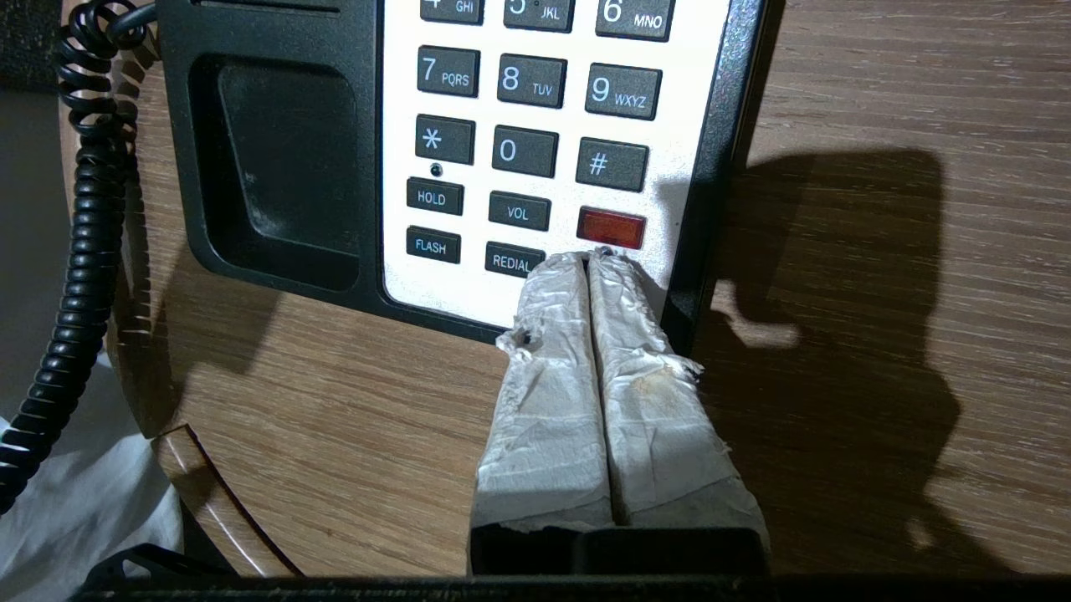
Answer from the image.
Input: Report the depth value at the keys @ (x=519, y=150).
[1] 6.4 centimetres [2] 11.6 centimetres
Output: 2
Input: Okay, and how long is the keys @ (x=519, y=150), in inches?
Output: 0.6 inches
